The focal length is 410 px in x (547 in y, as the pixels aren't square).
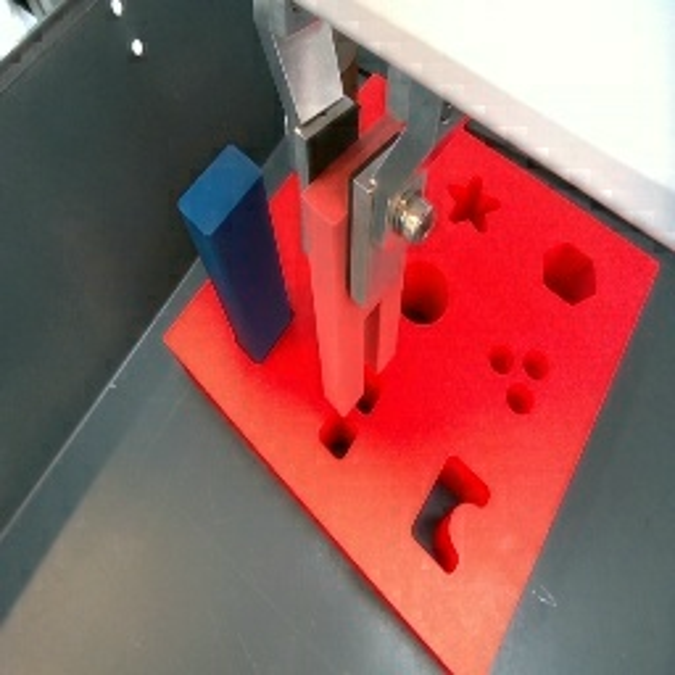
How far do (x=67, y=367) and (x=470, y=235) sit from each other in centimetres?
28.1

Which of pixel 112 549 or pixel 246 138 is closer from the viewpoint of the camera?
pixel 112 549

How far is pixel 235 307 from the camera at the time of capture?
0.205 metres

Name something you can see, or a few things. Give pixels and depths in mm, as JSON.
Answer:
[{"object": "board", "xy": [526, 449], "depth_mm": 227}]

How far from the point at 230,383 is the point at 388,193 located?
162 millimetres

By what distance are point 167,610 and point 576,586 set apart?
0.252 m

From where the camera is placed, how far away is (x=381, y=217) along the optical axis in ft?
0.394

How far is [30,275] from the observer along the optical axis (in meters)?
0.241

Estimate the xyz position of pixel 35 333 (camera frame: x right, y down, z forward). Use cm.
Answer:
(-18.3, -0.2, 25.4)

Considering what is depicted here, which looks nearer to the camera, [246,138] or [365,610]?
[365,610]

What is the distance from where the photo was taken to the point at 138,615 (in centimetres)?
25.4

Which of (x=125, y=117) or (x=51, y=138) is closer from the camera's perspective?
(x=51, y=138)

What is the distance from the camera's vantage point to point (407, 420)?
23.6 cm

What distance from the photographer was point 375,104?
320mm

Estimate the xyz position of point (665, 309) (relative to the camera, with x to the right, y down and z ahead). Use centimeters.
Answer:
(25.1, -1.5, 30.5)

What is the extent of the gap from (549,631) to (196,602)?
0.214 metres

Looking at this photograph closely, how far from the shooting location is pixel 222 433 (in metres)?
0.290

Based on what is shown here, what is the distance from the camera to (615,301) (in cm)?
25.4
